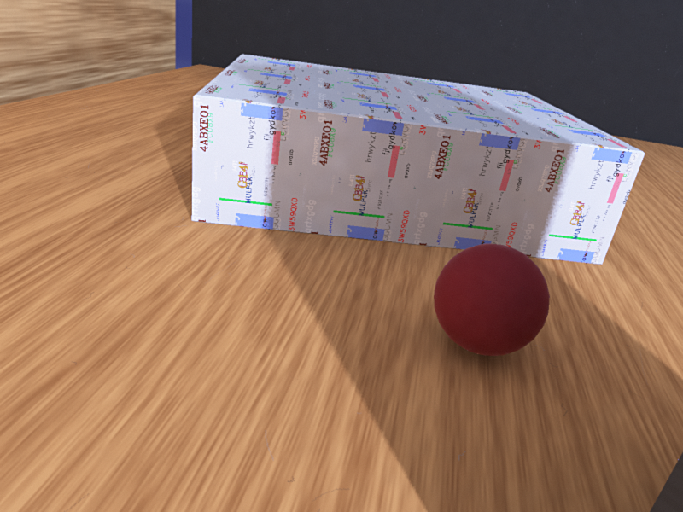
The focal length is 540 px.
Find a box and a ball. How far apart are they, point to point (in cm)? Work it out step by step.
Box: at (404, 161), depth ≈ 25.8 cm
Ball: at (491, 299), depth ≈ 17.5 cm
Offset across the image ≈ 6.2 cm
Depth offset = 25.8 - 17.5 = 8.3 cm
Total distance = sqrt(offset across the image^2 + depth offset^2) = sqrt(6.2^2 + 8.3^2) = 10.4 cm
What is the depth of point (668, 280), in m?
0.28
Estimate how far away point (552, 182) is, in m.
0.27
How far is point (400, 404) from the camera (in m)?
0.17
